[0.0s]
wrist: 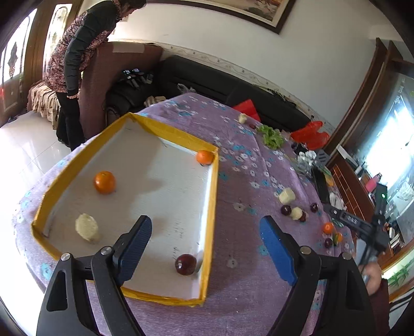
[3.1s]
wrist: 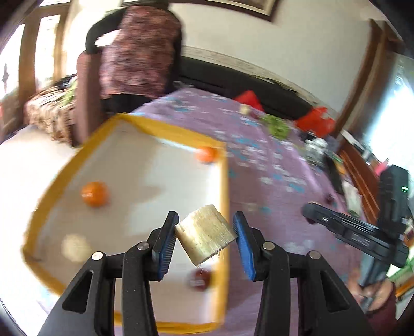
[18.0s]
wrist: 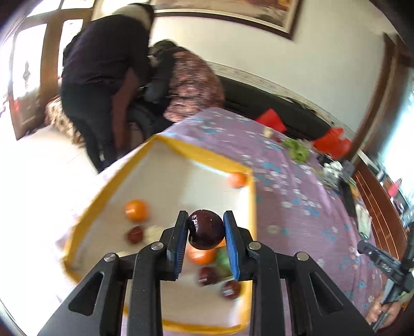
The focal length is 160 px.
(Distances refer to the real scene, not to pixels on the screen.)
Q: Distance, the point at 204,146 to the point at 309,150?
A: ~57.9 cm
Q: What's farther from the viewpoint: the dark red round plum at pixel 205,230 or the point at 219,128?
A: the point at 219,128
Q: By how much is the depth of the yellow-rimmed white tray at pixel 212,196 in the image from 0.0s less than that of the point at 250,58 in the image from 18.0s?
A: 108.7 cm
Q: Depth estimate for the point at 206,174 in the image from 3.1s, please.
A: ~29.0 cm
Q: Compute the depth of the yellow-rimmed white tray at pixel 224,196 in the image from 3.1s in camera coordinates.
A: ~21.6 cm
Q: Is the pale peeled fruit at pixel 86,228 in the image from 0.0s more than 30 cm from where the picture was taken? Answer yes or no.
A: no
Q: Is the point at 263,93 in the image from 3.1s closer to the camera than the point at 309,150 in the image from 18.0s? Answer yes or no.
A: no
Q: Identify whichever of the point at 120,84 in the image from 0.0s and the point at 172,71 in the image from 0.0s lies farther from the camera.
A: the point at 172,71 in the image from 0.0s
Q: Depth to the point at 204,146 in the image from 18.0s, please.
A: ~42.9 cm
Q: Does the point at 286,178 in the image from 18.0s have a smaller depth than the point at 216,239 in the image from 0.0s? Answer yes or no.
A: no
